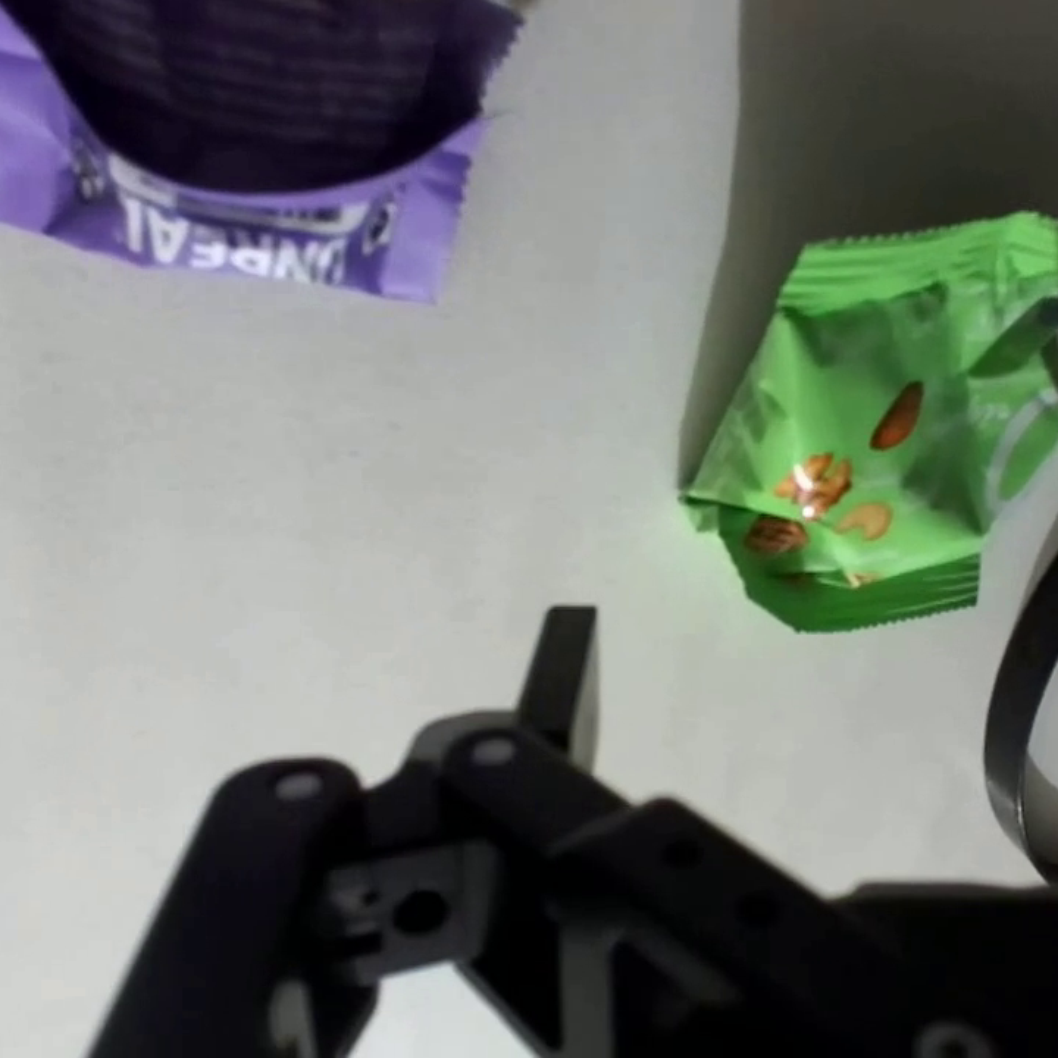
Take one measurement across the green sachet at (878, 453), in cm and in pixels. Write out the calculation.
True size ≈ 8.6 cm
Opposite edges: (795, 626), (990, 221)
Size in the image = √((990 − 795)² + (626 − 221)²) = 449 px
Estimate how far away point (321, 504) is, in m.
0.18
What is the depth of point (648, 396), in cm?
20.0
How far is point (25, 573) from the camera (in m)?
0.17
